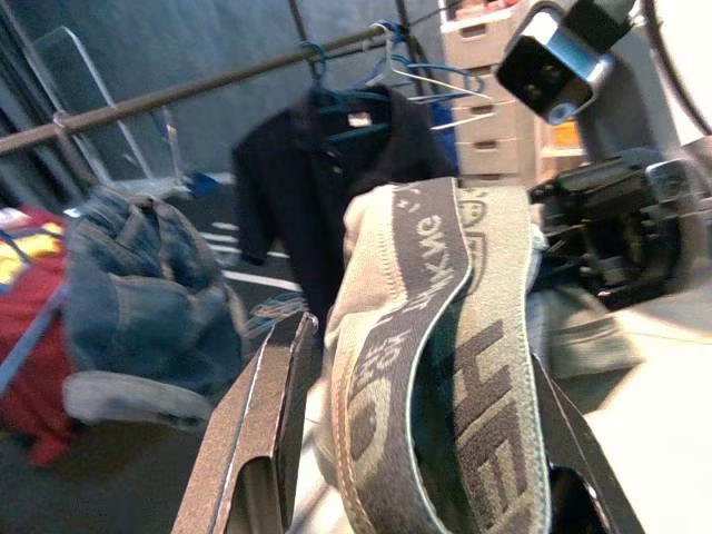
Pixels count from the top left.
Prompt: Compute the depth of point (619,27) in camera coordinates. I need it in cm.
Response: It's roughly 18.2 centimeters from the lens.

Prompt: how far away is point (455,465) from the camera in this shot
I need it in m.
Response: 0.072 meters.

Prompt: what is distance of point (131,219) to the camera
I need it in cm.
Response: Roughly 49.5 centimeters from the viewpoint.

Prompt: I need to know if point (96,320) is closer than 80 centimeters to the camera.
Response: yes

